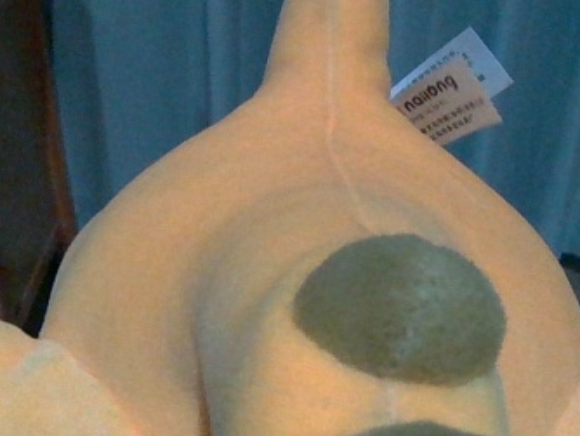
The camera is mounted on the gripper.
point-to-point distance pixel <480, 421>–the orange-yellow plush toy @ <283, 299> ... 2.4cm
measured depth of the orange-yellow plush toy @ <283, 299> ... 7.7cm
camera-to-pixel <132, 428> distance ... 11.2cm
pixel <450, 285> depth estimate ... 6.8cm
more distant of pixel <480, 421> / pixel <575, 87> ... pixel <575, 87>
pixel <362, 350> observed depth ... 6.7cm
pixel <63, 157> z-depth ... 102.6cm
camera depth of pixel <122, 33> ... 97.2cm
